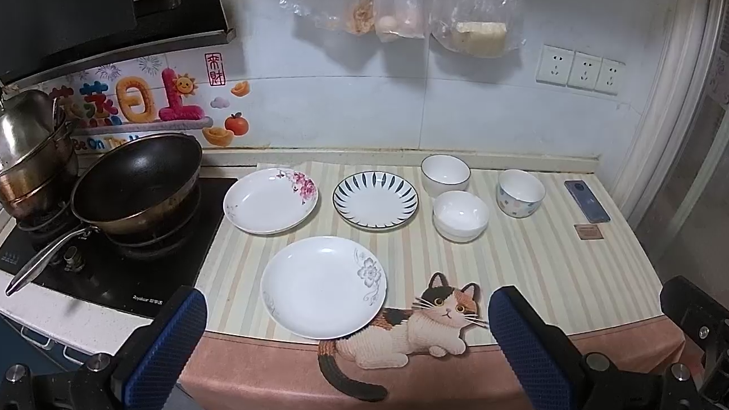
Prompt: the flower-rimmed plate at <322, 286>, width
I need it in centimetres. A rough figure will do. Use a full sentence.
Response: The real-world width of the flower-rimmed plate at <322, 286> is close to 23 centimeters.

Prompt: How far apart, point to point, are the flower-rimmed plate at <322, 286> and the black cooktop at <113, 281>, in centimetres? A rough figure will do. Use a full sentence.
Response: A straight line from the flower-rimmed plate at <322, 286> to the black cooktop at <113, 281> would be 46 centimeters long.

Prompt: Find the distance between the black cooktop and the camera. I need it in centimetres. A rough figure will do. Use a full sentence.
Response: From the lens, the black cooktop is about 59 centimeters away.

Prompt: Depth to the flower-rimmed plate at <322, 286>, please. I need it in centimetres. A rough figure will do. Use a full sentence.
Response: By my estimate, the flower-rimmed plate at <322, 286> is 61 centimeters from the camera.

